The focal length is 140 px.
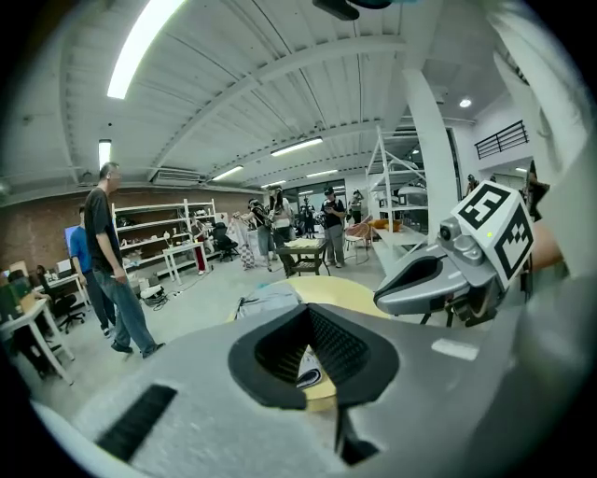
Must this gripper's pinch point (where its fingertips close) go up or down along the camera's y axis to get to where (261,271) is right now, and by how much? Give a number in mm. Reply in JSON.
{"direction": "down", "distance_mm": 705}

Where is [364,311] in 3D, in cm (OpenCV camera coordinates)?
(21.4, 27.0, 44.3)

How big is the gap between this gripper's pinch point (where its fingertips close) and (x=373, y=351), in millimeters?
67

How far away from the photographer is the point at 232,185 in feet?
17.63

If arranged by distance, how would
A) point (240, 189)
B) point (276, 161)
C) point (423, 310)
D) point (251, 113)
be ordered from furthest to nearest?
point (240, 189)
point (276, 161)
point (251, 113)
point (423, 310)

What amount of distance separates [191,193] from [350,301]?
550.7 cm

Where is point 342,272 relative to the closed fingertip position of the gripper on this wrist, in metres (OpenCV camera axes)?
(0.673, 0.587, 2.269)

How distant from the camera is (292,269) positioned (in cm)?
192.3

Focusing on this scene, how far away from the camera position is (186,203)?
10.843 ft

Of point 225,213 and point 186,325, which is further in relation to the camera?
point 225,213

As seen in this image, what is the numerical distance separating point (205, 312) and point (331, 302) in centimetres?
190.0

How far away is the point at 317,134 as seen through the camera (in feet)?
9.10

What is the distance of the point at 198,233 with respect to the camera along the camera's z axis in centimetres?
305.3

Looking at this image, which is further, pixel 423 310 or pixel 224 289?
pixel 224 289

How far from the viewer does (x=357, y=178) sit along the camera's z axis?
5.28 meters

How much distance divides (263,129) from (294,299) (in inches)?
125.05

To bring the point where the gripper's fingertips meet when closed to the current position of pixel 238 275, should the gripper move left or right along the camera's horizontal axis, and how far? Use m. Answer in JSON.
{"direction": "left", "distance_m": 1.373}

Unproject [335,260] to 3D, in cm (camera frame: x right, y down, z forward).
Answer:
(62.4, 48.5, 274.0)

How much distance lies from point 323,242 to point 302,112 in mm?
2354

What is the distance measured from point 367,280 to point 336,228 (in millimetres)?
1023

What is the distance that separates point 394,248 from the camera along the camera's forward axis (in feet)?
8.67

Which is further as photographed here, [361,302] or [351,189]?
[351,189]

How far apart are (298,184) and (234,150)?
308.7cm

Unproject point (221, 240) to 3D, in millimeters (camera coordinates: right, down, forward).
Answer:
(-2546, 146, 3981)

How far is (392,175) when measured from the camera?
146.7 centimetres

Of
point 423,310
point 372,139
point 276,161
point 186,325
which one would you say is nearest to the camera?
point 423,310

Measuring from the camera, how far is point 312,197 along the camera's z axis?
18.384 feet
